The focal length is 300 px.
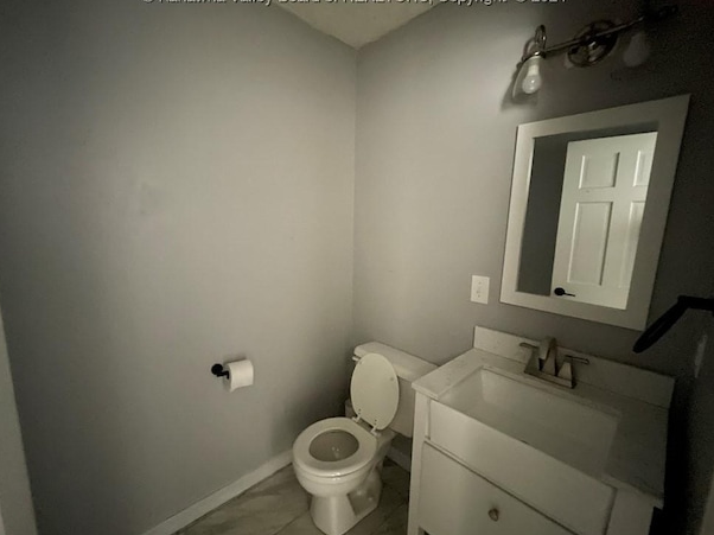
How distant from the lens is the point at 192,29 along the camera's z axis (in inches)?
47.6

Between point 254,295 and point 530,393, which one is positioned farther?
point 254,295

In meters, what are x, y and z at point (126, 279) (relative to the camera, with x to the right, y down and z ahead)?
(-0.88, 0.05, 1.14)

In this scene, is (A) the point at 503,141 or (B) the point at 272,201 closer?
(A) the point at 503,141

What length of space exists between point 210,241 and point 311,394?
1.11m

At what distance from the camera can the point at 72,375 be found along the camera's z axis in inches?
41.8

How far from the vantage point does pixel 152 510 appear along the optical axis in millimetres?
1312

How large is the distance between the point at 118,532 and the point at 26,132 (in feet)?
5.11

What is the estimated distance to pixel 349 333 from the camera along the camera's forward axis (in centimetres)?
201

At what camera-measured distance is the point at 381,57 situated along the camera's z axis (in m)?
1.66

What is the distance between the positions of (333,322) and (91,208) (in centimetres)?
129

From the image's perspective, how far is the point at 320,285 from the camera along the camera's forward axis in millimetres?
1795

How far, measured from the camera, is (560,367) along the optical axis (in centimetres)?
116

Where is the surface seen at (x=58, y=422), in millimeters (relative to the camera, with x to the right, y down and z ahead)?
(-1065, 555, 1050)

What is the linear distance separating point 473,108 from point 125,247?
1551 mm

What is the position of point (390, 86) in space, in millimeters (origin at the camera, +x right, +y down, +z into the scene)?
(182, -979, 1627)

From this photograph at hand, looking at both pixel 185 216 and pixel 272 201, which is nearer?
pixel 185 216

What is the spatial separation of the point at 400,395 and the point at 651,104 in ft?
4.76

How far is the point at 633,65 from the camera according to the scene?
0.97 m

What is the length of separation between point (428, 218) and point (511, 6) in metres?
0.89

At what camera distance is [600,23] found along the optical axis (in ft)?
3.37
